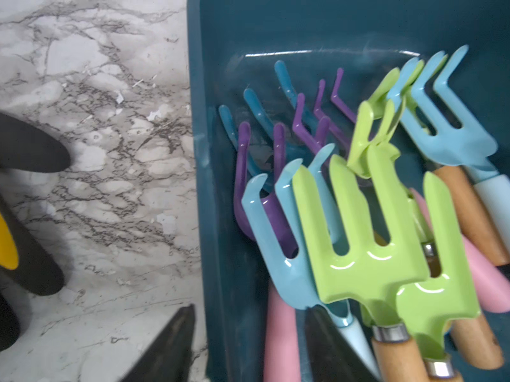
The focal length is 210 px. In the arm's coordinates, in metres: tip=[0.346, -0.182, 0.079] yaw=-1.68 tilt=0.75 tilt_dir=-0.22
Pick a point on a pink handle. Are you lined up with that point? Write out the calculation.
Pink handle: pixel (498, 295)
Spot straight below the gripper: (238, 293)
Offset right in the image ≈ 0.185 m
Offset up in the image ≈ -0.001 m
Image right, in the arm's axes = (cos(yaw), sin(yaw)) = (cos(-1.68), sin(-1.68)) = (-0.109, -0.994)
Image up, in the arm's axes = (-sin(yaw), cos(yaw)) = (0.994, -0.109)
Move = offset right · image right + offset up · image up = 0.185 · (-0.109, -0.994) + (-0.001) · (0.994, -0.109) = (-0.021, -0.184) m
New position = tip + move = (0.346, -0.182) + (-0.021, -0.184) = (0.325, -0.366) m
Length of the move = √((-0.021)² + (-0.184)²) = 0.185 m
Lined up (within 0.02 m)? 0.185 ≥ 0.02, so no
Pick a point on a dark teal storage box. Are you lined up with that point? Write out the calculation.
Dark teal storage box: pixel (360, 36)
Spot straight below the gripper: (238, 293)
Offset right in the image ≈ 0.111 m
Offset up in the image ≈ 0.210 m
Image right, in the arm's axes = (cos(yaw), sin(yaw)) = (cos(-1.68), sin(-1.68)) = (-0.109, -0.994)
Image up, in the arm's axes = (-sin(yaw), cos(yaw)) = (0.994, -0.109)
Move = offset right · image right + offset up · image up = 0.111 · (-0.109, -0.994) + 0.210 · (0.994, -0.109) = (0.197, -0.133) m
New position = tip + move = (0.346, -0.182) + (0.197, -0.133) = (0.543, -0.315) m
Length of the move = √(0.197² + (-0.133)²) = 0.238 m
Lined up (within 0.02 m)? 0.238 ≥ 0.02, so no
